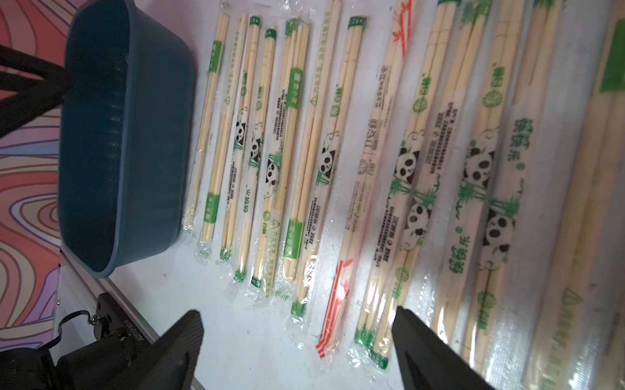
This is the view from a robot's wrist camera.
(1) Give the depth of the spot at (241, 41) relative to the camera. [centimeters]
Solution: 20.5 centimeters
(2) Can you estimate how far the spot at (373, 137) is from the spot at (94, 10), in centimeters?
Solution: 30.4 centimeters
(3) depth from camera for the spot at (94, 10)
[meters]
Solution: 0.221 meters
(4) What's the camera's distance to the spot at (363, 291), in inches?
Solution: 6.2 inches
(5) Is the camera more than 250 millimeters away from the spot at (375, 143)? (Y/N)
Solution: N
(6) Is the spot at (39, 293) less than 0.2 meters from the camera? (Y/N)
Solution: N
